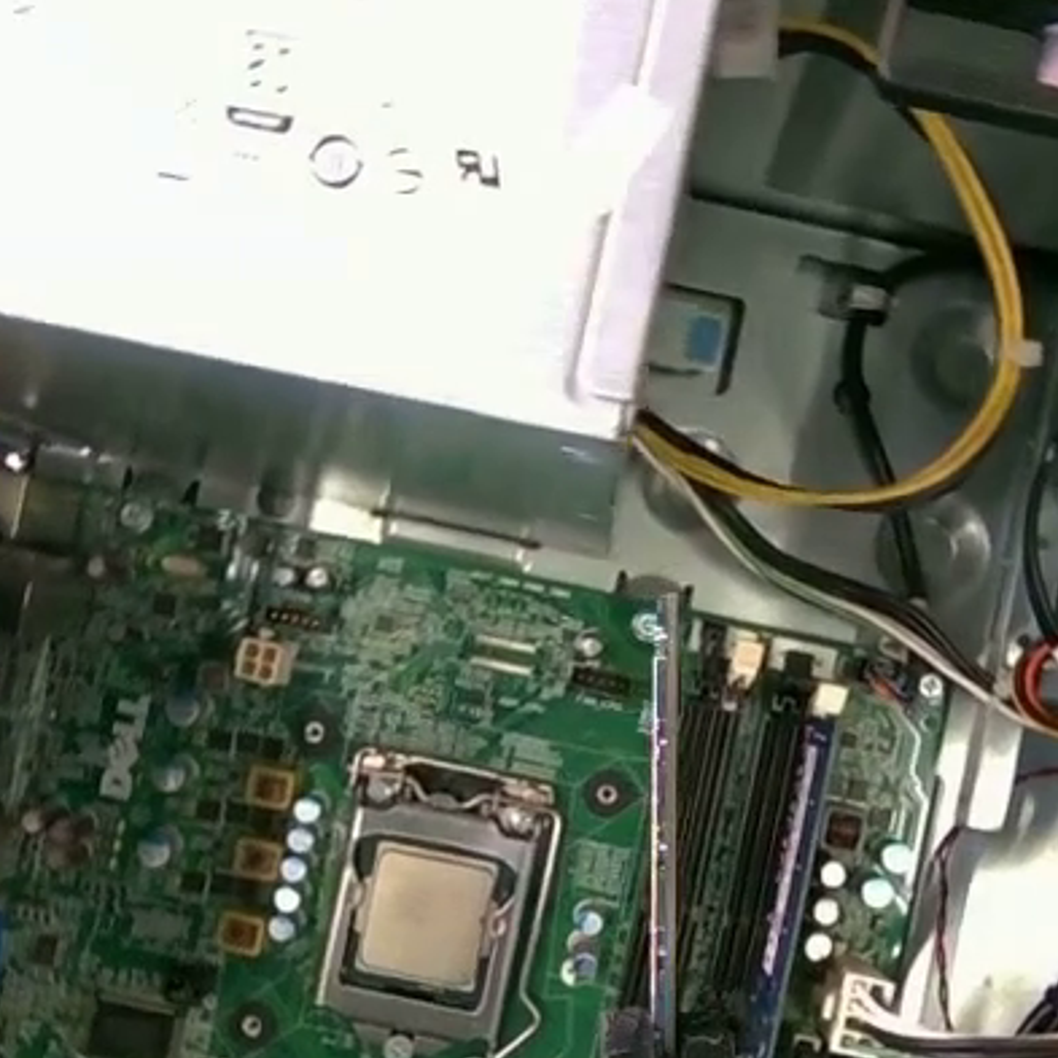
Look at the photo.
What is the longest dimension of the square chip socket near [453, 846] (inches)? Answer in JSON.
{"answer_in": 2.8}
Is the square chip socket near [453, 846] more than 3 inches wide, edge to edge? Answer in JSON.
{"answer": false}
need distance the square chip socket near [453, 846] to the green motherboard near [316, 779]
Give it in inches. Answer in JSON.
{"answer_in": 1.5}
